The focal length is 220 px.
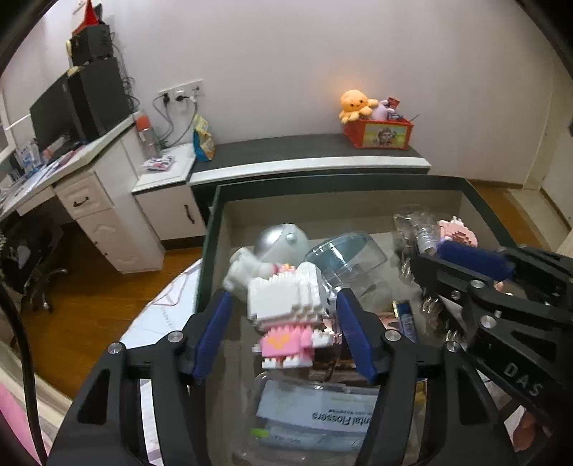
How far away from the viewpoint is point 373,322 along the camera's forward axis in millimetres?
82

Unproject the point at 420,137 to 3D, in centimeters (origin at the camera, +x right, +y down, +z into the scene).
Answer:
(91.1, -64.6, 113.2)

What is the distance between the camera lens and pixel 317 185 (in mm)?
191

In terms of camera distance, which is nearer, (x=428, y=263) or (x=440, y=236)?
(x=428, y=263)

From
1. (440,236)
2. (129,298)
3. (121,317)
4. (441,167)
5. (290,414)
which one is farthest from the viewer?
(441,167)

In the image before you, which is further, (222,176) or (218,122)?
(218,122)

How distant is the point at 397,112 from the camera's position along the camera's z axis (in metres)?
1.01

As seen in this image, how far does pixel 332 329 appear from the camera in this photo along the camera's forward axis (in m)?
0.11

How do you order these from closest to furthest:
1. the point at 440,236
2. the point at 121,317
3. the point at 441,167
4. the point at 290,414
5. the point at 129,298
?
the point at 290,414
the point at 440,236
the point at 121,317
the point at 129,298
the point at 441,167

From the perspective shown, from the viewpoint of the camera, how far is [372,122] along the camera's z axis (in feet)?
2.85

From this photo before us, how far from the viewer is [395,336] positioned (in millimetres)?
70

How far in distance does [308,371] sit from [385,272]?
0.373 ft

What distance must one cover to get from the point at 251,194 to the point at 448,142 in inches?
66.35

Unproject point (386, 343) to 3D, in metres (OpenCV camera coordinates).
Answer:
(0.039, 0.039, 0.068)

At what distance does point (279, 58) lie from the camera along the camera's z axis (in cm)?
79.2

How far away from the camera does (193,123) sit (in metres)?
0.88

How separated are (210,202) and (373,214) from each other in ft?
2.82

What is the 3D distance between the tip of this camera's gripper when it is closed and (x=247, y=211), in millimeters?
94

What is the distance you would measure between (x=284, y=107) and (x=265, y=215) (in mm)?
1014

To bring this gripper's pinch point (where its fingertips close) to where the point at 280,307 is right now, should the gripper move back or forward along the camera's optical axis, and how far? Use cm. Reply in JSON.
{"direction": "back", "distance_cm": 2.8}

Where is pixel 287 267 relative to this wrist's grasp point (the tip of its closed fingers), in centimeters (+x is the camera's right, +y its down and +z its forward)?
(0.4, -1.6, 0.0)

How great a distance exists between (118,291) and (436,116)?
220.2 centimetres

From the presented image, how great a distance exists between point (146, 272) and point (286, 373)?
1.20 m

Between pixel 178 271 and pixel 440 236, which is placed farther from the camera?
pixel 178 271

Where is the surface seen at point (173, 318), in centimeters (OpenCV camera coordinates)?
(-9.1, 6.9, 16.1)

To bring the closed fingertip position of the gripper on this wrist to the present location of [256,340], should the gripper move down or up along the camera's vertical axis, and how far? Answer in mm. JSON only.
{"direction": "down", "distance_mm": 37}

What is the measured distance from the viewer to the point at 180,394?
0.154 feet
